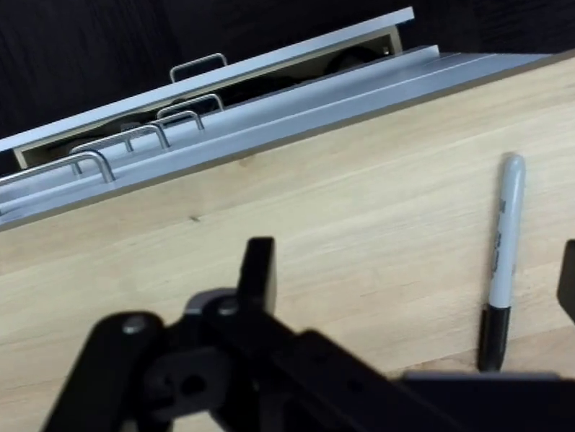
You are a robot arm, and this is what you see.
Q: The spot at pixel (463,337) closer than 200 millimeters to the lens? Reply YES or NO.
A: NO.
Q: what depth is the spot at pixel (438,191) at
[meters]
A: The spot at pixel (438,191) sits about 0.289 meters away.
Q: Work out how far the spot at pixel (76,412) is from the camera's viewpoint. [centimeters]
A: The depth is 8.7 centimeters.
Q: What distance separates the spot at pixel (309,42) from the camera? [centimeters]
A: Close to 87.4 centimeters.
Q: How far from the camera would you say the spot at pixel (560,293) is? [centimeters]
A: Roughly 15.6 centimeters from the viewpoint.
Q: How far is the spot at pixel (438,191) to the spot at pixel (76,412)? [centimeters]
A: I'd say 23.7 centimeters.
